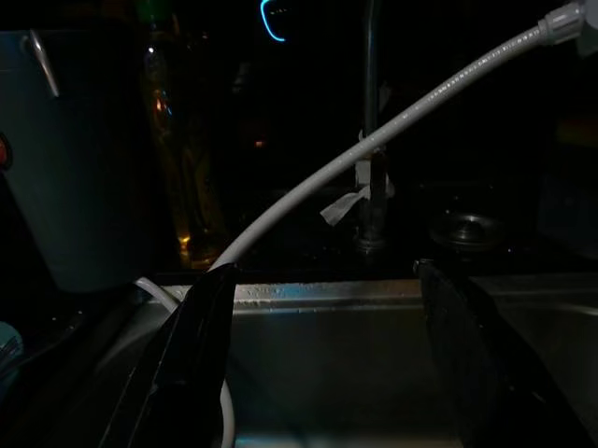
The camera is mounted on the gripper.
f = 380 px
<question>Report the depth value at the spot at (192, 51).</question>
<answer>36.2 cm</answer>
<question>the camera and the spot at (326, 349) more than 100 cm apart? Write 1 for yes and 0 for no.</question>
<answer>0</answer>
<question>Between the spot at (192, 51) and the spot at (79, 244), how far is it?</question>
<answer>21.4 cm</answer>
